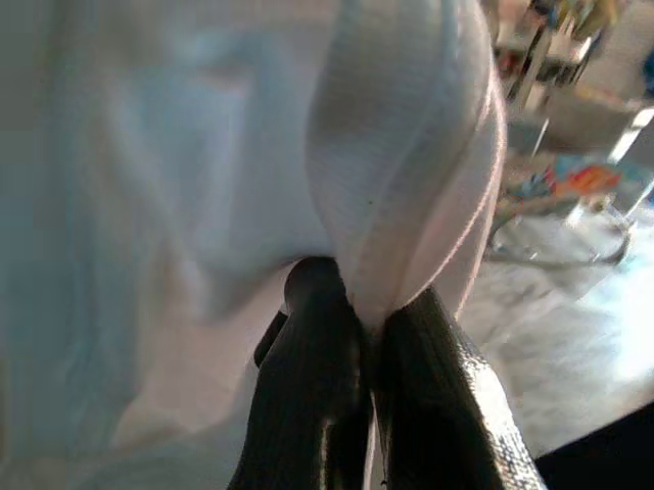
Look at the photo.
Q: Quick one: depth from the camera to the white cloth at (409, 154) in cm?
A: ~6 centimeters
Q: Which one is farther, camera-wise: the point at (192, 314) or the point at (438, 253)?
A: The point at (192, 314)
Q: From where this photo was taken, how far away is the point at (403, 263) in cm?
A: ~6 centimeters
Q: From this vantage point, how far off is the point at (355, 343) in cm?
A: ~6 centimeters
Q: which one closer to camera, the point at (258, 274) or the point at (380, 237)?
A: The point at (380, 237)
